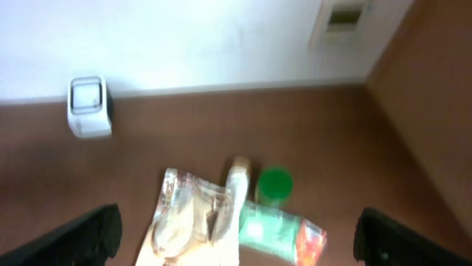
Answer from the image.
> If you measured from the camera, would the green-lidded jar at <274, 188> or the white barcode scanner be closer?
The green-lidded jar.
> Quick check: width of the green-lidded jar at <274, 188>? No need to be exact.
Around 65 mm.
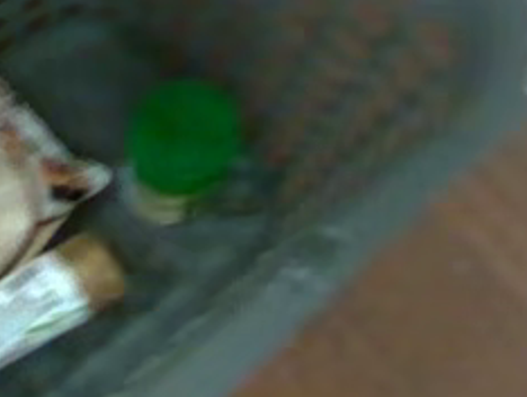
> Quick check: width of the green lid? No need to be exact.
Around 66 mm.
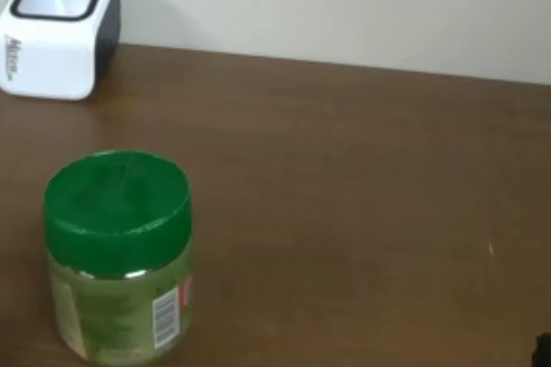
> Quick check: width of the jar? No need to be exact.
Around 61 mm.
